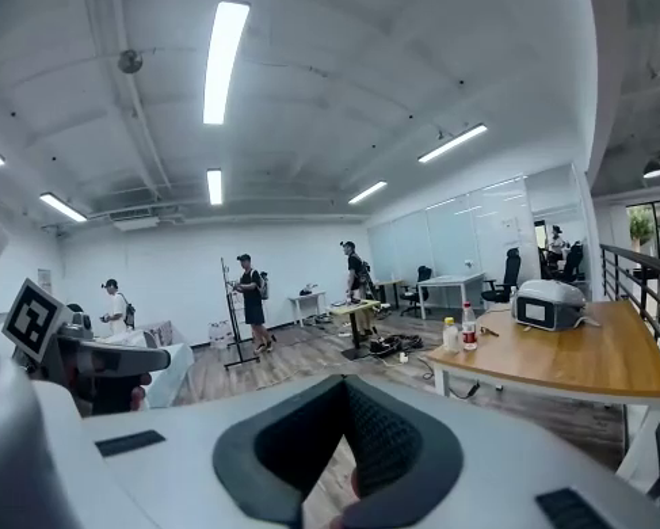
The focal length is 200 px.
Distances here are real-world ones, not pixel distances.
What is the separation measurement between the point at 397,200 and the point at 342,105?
9.814 feet

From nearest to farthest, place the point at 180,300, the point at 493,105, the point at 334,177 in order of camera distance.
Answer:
the point at 493,105
the point at 180,300
the point at 334,177

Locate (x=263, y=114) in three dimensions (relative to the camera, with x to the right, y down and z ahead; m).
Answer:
(-1.065, -2.330, 2.794)

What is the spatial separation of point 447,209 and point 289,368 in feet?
14.178

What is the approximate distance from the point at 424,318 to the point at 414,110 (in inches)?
153.85

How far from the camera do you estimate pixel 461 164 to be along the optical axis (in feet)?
11.612

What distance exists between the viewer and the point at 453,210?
388.1 centimetres

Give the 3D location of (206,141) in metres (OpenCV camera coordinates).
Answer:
(-2.133, -2.102, 3.022)

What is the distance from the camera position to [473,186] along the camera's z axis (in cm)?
341.6

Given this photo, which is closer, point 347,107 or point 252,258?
point 347,107

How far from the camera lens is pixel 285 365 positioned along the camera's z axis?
2.829m

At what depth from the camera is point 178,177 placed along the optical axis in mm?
3691

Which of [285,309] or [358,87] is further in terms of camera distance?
[285,309]

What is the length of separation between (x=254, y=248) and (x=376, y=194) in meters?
3.776

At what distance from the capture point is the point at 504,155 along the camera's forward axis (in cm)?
273.5

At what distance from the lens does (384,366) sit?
2.257m

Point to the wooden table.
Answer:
[579,356]

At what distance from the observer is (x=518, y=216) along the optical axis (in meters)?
2.748
